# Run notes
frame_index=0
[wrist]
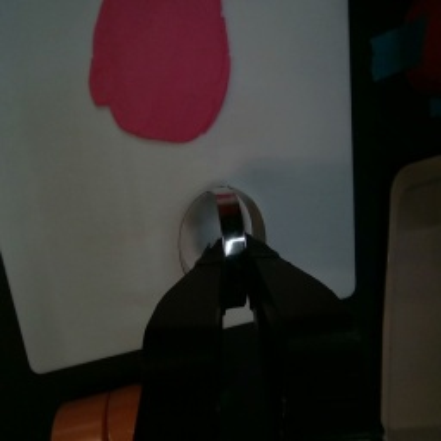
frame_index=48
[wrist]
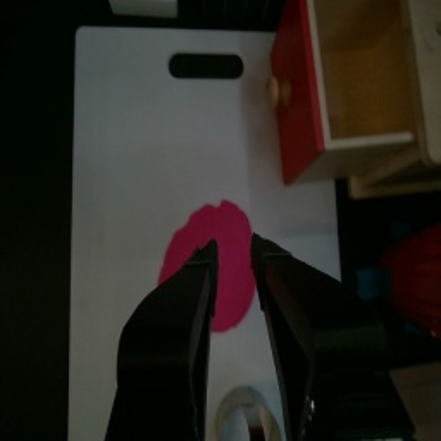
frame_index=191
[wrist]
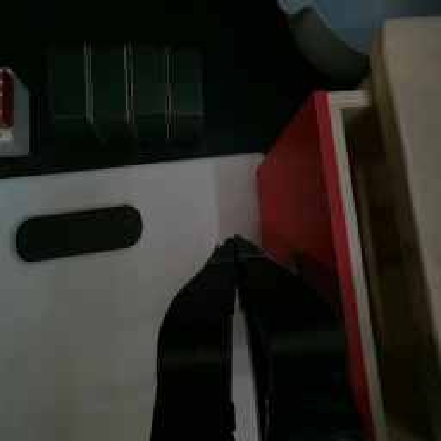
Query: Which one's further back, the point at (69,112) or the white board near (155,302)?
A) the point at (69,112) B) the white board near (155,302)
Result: B) the white board near (155,302)
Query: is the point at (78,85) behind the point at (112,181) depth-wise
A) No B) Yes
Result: A) No
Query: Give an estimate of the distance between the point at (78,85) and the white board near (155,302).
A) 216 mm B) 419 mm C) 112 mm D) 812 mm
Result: C) 112 mm
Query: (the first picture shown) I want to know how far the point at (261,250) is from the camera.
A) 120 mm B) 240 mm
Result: A) 120 mm
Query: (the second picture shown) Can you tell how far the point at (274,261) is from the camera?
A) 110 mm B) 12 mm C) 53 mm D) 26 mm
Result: A) 110 mm
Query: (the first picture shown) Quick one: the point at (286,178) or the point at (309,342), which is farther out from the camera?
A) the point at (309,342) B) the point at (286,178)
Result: B) the point at (286,178)
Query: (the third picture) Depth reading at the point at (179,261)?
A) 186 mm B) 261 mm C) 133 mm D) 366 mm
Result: A) 186 mm
